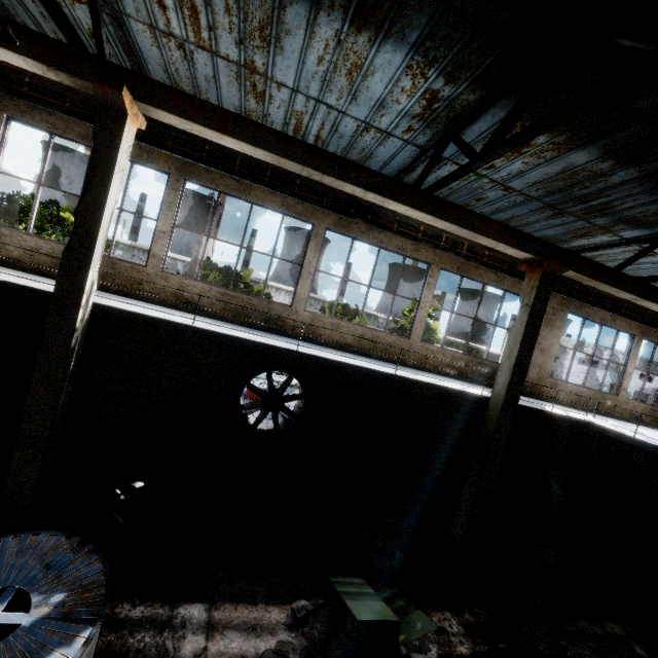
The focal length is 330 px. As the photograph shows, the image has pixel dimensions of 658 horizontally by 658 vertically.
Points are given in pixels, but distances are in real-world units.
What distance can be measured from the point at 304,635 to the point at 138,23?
37.4 ft

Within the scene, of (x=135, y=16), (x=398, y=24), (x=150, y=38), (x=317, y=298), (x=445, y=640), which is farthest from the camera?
(x=317, y=298)

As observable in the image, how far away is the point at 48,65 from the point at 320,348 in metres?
7.84

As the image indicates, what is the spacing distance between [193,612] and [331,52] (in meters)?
9.67

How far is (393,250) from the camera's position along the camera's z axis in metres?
10.6

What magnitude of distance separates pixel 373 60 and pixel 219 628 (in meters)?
9.67

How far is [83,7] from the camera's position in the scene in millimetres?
6418

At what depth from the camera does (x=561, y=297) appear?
12.3 metres

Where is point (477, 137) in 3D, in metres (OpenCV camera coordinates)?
(3.21, -4.14, 7.11)

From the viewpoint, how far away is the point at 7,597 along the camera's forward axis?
11.9 ft

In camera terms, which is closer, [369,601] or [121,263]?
[369,601]

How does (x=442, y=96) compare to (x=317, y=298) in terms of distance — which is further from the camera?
(x=317, y=298)

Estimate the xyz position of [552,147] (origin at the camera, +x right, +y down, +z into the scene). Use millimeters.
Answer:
(4633, -3760, 6816)

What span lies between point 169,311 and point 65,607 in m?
6.11

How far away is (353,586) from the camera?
5773 millimetres

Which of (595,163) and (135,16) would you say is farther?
(595,163)

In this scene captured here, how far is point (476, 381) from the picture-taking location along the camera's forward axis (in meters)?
11.8

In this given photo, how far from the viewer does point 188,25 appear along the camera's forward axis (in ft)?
20.2

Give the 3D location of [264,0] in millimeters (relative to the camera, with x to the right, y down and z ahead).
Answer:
(-1028, -5253, 5262)

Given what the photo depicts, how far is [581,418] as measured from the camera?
983cm

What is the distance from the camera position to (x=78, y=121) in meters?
8.22

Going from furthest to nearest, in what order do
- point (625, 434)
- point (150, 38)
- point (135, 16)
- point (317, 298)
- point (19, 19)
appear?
point (317, 298) > point (625, 434) > point (19, 19) > point (150, 38) > point (135, 16)

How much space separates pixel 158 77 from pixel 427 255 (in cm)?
872
